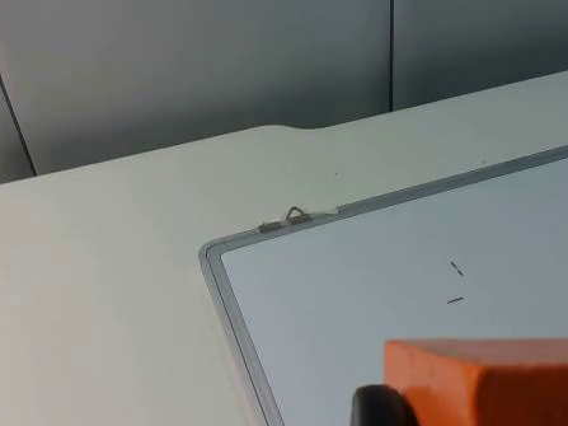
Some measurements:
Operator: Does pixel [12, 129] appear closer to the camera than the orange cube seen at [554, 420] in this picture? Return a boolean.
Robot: false
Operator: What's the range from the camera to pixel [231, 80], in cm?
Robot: 82.7 centimetres
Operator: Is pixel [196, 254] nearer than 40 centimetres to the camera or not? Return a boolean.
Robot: false
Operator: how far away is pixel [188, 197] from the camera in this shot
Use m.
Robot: 0.724 metres
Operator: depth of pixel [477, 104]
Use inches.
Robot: 31.8 inches
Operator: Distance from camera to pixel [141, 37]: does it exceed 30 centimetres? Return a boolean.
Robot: true
